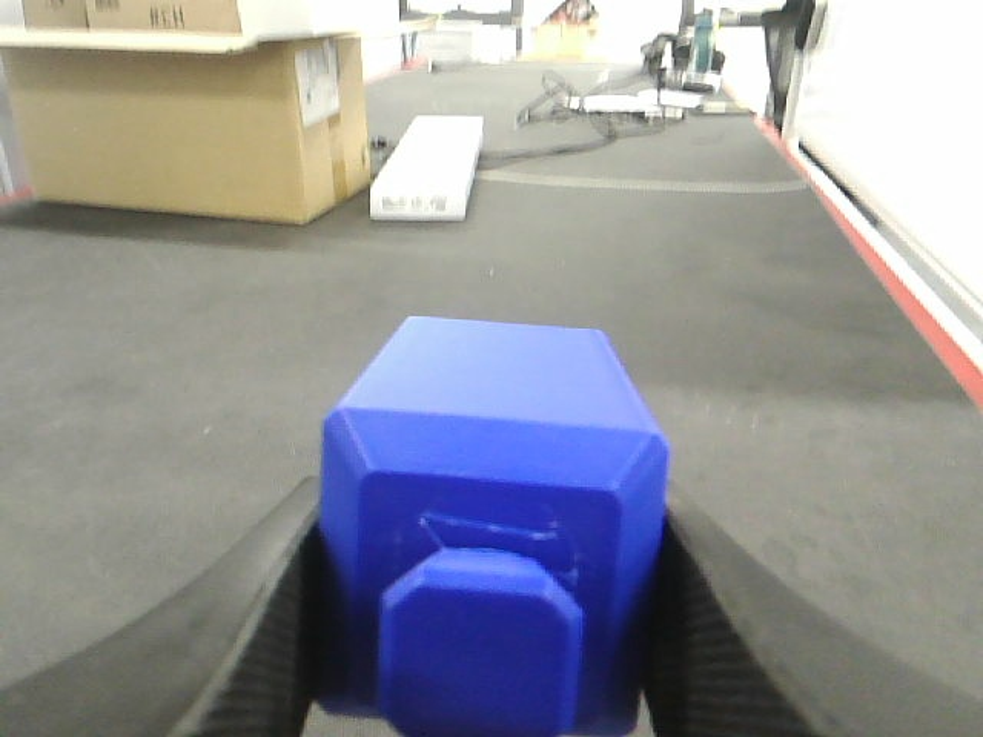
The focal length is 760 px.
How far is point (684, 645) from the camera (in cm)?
9.4
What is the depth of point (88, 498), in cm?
51.9
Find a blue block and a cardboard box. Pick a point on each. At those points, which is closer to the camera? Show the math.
Blue block: pixel (510, 441), depth ~ 9.9 cm
Cardboard box: pixel (254, 134), depth ~ 105.2 cm
Comparison: 9.9 < 105.2
Closer to the camera: blue block
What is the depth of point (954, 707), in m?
0.07
